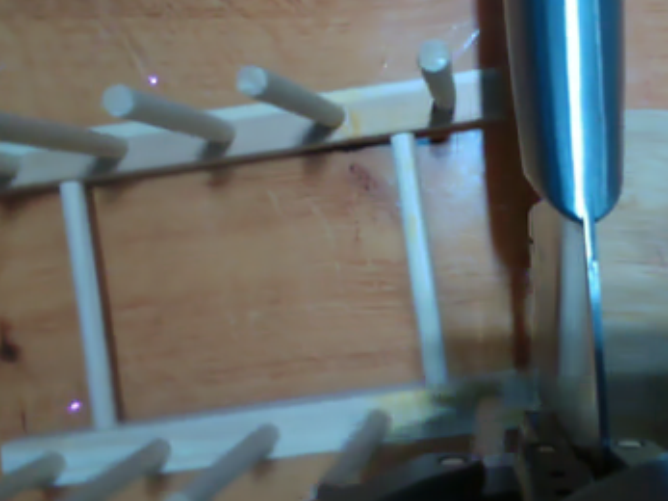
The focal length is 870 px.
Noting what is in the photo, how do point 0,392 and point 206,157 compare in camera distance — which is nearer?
point 206,157

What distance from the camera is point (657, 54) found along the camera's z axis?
0.320m

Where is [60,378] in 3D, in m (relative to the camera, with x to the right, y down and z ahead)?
(-0.111, 0.052, 0.367)

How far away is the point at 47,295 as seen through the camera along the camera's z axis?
0.367m

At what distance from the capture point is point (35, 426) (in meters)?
0.370

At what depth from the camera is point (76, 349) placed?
36.6 cm

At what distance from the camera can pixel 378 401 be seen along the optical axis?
0.324m

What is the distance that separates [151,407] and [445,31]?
191 millimetres

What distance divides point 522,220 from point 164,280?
145 millimetres

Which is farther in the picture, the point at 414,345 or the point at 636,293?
the point at 414,345

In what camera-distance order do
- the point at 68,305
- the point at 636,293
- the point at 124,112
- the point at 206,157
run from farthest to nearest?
the point at 68,305 > the point at 206,157 > the point at 636,293 > the point at 124,112

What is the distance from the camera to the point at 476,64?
33.2 centimetres

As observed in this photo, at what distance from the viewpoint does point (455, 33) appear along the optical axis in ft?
1.095

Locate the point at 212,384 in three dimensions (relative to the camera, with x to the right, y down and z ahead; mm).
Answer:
(-48, 54, 356)

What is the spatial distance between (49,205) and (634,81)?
9.35 inches

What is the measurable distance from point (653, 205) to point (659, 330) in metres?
0.045

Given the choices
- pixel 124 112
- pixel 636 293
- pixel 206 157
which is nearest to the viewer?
pixel 124 112

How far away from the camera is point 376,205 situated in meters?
0.342

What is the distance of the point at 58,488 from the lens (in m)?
0.369

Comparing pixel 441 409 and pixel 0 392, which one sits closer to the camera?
pixel 441 409

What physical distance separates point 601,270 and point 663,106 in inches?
2.69

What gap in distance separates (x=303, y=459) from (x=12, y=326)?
131 mm

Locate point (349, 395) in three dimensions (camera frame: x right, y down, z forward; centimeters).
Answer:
(0.6, 5.6, 33.5)
